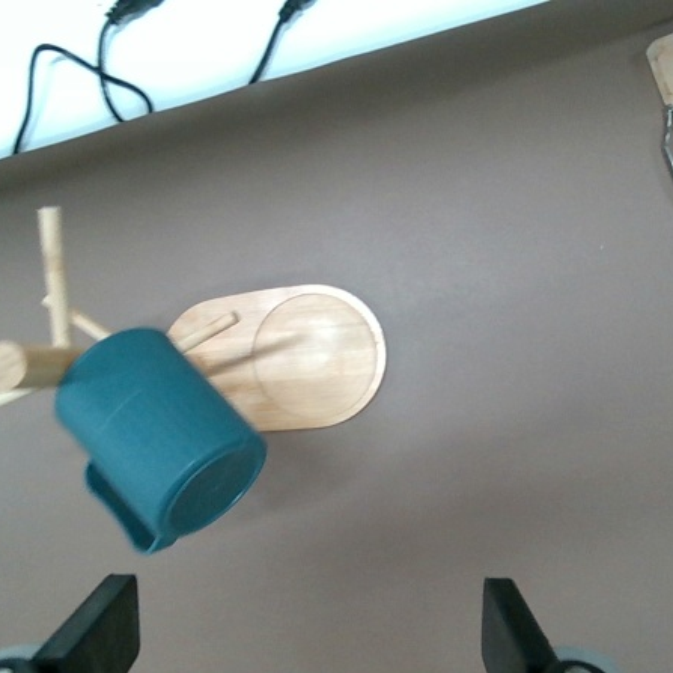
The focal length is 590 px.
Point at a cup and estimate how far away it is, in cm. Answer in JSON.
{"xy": [157, 429], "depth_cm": 30.9}
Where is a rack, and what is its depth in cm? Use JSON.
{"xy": [301, 354], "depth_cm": 55.7}
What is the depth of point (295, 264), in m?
0.565
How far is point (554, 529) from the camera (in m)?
0.553
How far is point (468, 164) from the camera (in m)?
0.554
